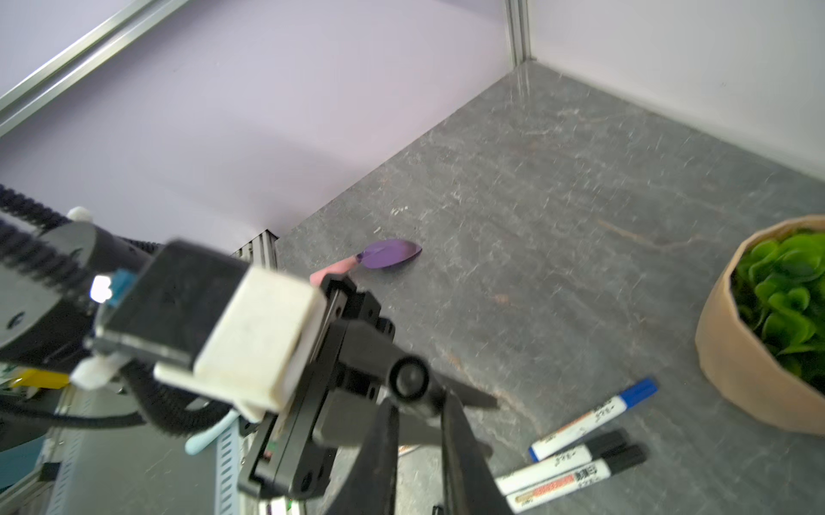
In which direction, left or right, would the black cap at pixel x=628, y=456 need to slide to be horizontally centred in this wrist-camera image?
left
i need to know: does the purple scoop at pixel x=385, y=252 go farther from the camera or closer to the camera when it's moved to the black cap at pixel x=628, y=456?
closer
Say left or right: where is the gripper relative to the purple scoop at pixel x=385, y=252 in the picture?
right
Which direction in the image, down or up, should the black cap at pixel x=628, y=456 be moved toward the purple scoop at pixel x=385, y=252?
up
